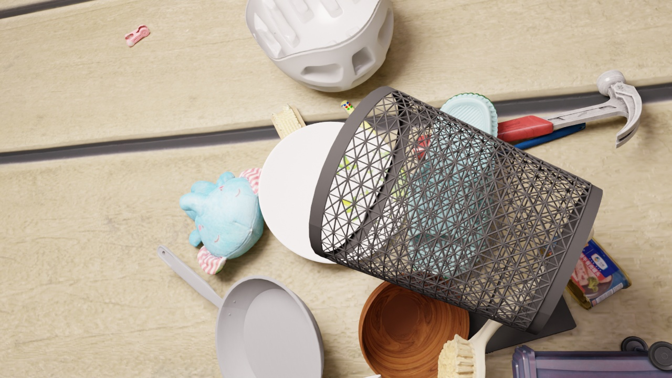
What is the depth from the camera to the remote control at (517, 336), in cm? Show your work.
Edge pixels: (468, 335), (572, 317)
Actual size across the line of sight ≈ 13.9 cm
Apparent size = √((572 - 468)² + (335 - 317)²) = 106 px
Focal length ≈ 480 px
Depth = focal length × actual size / apparent size = 480 × 13.9 / 106 = 62.9 cm
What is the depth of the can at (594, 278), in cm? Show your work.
Edge pixels: (588, 241), (629, 287)
Actual size across the line of sight ≈ 7.8 cm
Apparent size = √((629 - 588)² + (287 - 241)²) = 62 px
Depth = focal length × actual size / apparent size = 480 × 7.8 / 62 = 60.4 cm
